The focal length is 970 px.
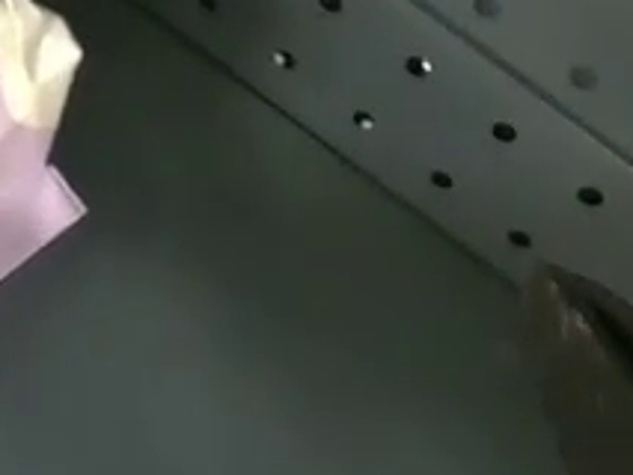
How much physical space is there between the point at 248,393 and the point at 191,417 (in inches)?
0.60

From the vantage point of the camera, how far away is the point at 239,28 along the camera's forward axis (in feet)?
0.785

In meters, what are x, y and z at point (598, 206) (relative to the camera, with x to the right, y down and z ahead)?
(0.059, -0.006, 0.240)

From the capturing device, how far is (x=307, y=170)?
0.251 m

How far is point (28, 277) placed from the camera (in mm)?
209

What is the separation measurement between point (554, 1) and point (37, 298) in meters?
0.119

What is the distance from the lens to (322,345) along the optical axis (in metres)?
0.238

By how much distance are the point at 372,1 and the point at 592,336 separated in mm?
124

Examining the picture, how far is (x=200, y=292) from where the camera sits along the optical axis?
22.8cm

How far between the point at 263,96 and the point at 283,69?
0.035 ft

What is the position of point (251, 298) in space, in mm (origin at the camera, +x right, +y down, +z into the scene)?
(-16, 14, 234)

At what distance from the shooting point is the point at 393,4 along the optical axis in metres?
0.222

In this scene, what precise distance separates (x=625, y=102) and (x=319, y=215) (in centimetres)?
6.9

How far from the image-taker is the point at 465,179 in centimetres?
24.7

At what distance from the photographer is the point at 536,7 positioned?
0.214 metres

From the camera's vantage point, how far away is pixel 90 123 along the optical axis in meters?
0.230

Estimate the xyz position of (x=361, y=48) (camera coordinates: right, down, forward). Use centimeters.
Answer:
(0.8, -4.2, 23.2)

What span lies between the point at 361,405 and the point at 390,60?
7.8cm
